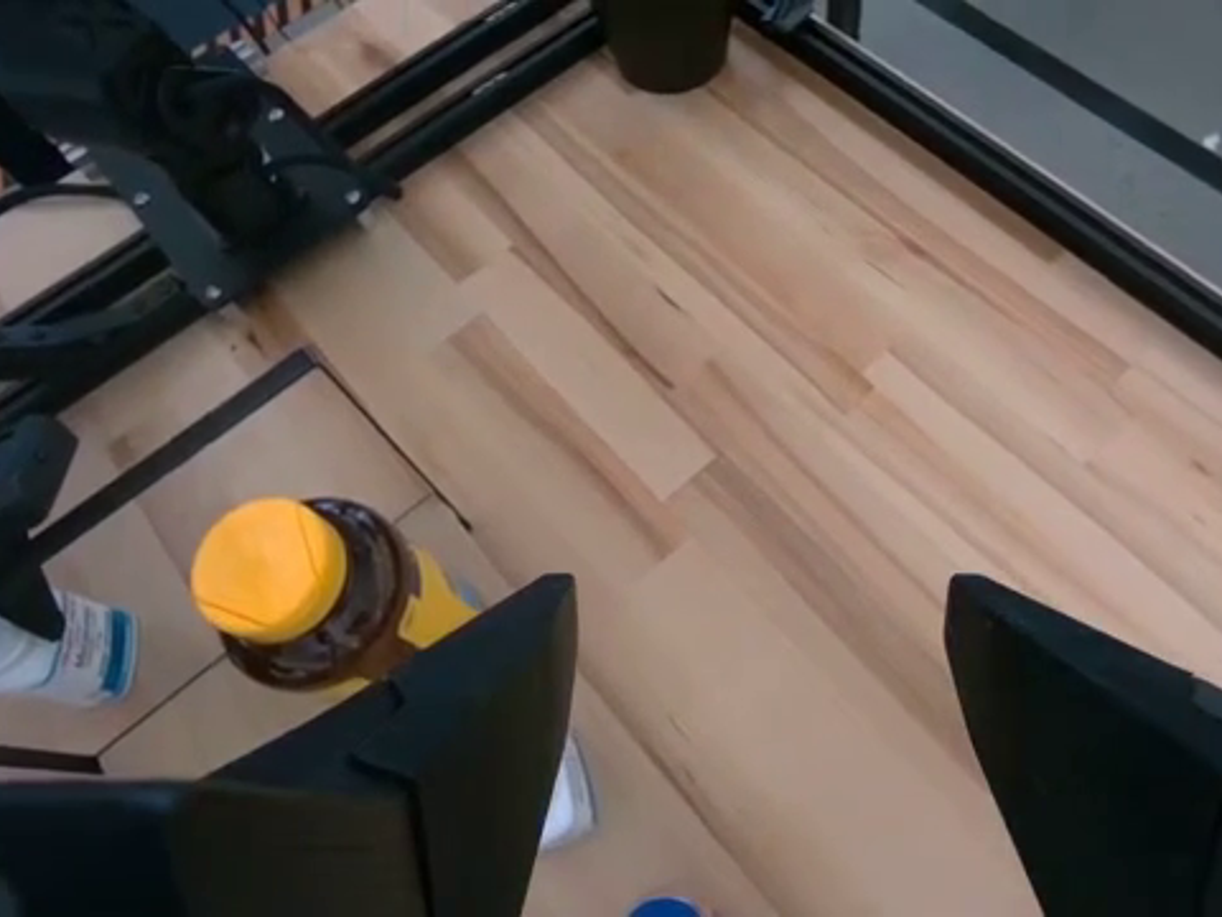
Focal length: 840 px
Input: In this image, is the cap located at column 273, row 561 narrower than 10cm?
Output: Yes
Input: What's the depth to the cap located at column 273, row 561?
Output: Approx. 27.5cm
